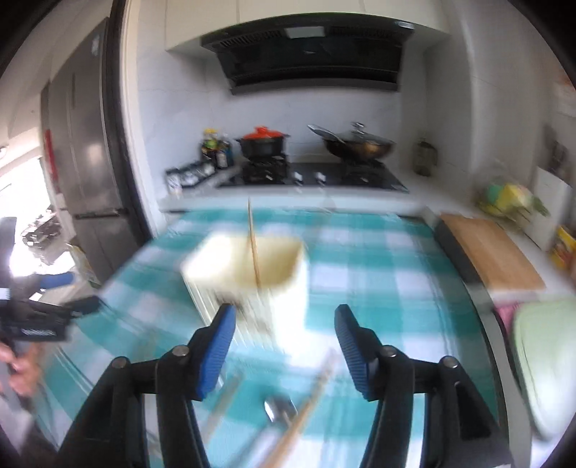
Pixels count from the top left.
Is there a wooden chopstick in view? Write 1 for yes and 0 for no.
1
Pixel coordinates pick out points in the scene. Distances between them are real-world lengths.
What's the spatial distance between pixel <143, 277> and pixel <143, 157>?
~515 mm
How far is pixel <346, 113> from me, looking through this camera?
~971 mm
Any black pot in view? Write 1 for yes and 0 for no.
1
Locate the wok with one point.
<356, 146>
